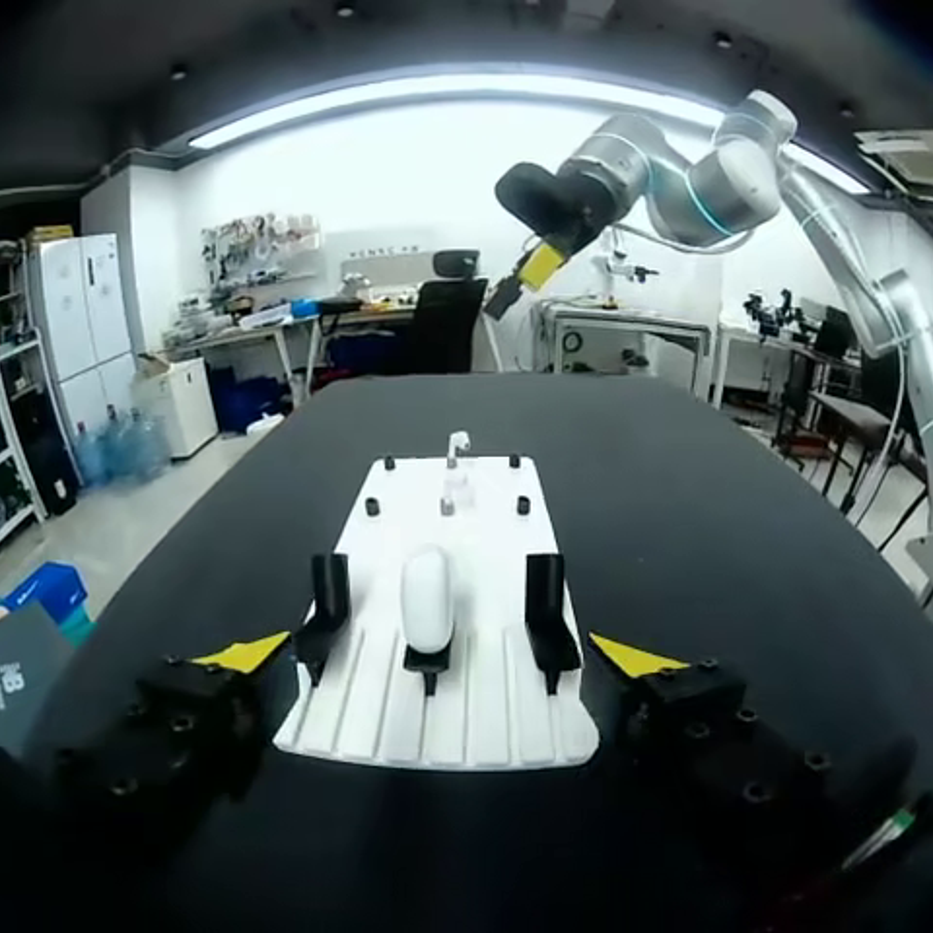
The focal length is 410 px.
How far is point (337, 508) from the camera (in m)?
0.355
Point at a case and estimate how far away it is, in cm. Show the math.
Location: (428, 593)
Endpoints: (427, 549), (427, 654)
Span in pixels = 654 - 549 = 105 px
Real span ≈ 4.9 cm
Distance from the camera = focal length · real span / span in pixels = 410 · 4.9 / 105 = 19.1 cm
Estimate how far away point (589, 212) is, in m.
0.293
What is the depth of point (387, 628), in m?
0.224
